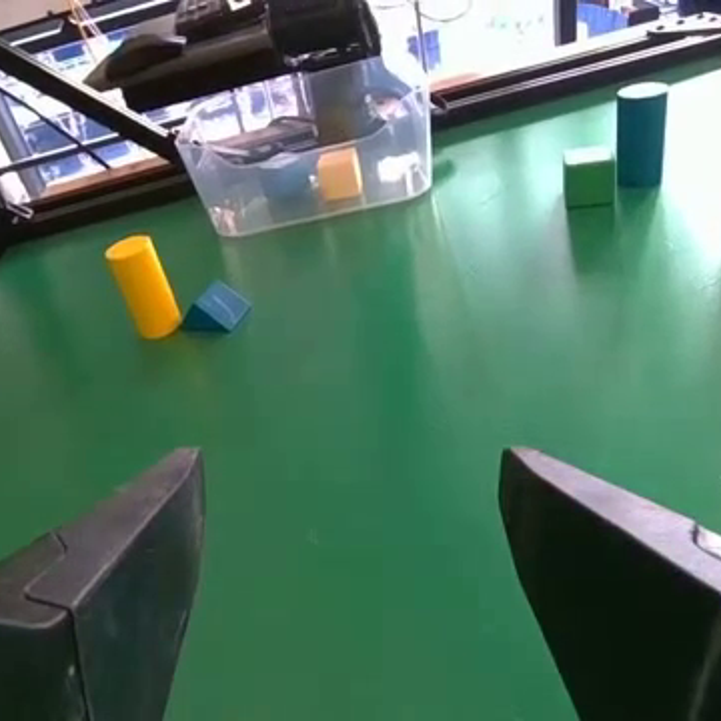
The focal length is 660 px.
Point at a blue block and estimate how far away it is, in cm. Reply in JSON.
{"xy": [217, 311], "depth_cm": 42.1}
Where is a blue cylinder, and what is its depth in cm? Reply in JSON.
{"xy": [639, 99], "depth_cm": 42.8}
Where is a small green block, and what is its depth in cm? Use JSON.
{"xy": [587, 161], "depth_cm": 43.5}
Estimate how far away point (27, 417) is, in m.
0.40
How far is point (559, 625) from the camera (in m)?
0.09
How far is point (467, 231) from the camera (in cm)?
46.0
